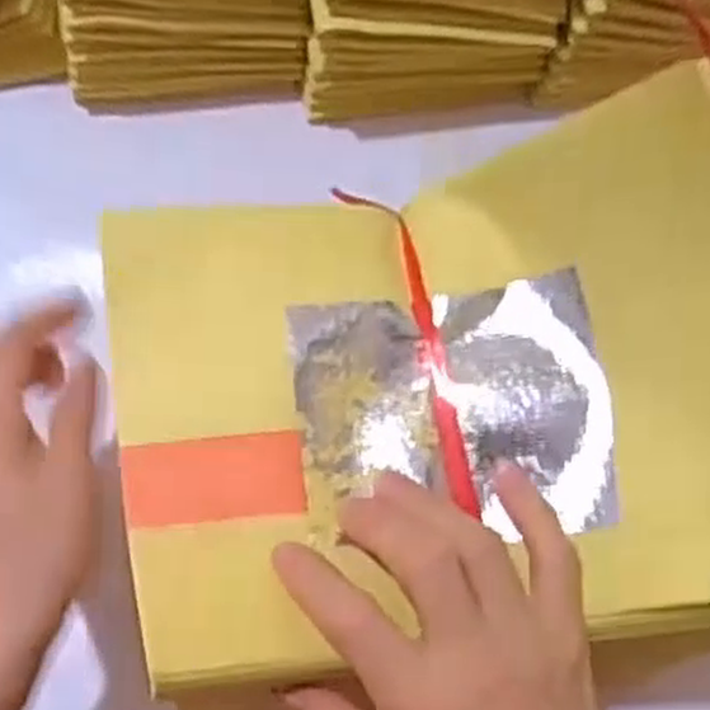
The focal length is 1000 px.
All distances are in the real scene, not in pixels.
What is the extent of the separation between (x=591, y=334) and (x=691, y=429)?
46 millimetres

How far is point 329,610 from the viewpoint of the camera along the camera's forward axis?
0.296 metres

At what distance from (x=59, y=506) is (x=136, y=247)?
0.091 metres

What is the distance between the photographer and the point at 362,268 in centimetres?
36.4

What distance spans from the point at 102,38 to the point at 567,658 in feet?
1.179

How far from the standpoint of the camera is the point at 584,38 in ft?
1.677

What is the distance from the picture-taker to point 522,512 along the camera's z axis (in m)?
0.329

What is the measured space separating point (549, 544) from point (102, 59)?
0.333 meters

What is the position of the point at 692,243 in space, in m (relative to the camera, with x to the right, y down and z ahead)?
(0.104, -0.033, 0.322)

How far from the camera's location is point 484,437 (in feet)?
1.122

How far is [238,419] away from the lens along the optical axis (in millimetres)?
349

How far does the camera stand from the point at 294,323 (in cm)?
34.0

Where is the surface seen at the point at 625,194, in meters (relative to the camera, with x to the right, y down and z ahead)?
(0.085, -0.049, 0.333)

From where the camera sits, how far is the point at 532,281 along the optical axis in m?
0.350

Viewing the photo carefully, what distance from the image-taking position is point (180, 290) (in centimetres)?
35.0

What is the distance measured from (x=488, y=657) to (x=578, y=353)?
10.9cm

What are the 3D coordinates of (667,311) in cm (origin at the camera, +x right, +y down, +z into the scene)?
(9.9, -1.2, 32.9)

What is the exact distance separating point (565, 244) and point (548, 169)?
2.5 cm
